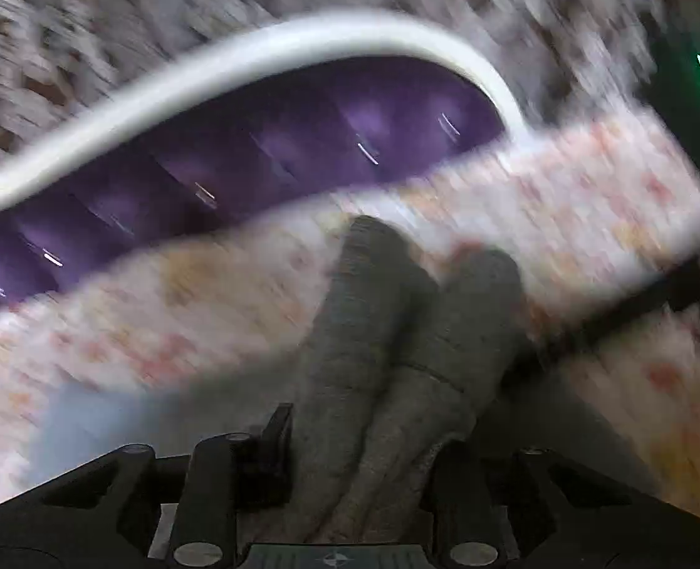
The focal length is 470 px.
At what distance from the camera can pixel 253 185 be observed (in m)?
0.484

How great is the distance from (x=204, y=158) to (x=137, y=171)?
7.5cm

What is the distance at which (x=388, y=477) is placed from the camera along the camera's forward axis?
0.307 ft

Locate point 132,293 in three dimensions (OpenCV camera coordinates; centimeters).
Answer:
(-21.5, 0.7, 42.6)

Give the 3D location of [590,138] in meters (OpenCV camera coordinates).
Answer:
(0.309, -0.191, 0.524)

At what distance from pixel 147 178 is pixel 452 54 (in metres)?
0.381

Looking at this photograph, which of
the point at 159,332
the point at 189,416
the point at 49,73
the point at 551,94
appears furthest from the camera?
the point at 551,94

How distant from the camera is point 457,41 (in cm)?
51.0

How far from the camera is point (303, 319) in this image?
0.343 meters

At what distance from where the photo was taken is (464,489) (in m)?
0.078

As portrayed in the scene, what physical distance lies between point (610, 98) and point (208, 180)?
57.3cm

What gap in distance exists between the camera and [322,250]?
16.67 inches

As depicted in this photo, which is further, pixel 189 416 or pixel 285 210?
pixel 285 210

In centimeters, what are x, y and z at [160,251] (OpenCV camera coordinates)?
(-19.7, -3.6, 45.8)

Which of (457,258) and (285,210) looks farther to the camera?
(285,210)

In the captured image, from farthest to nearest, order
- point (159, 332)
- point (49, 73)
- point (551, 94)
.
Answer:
point (551, 94)
point (49, 73)
point (159, 332)

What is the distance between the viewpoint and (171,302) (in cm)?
40.0

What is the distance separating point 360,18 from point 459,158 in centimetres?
20.4

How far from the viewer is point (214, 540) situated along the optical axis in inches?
2.43

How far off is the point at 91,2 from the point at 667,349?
0.621m

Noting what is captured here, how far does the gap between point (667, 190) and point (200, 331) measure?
0.471 metres

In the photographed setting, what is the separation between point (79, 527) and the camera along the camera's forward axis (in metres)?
0.057

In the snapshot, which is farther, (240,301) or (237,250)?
(237,250)
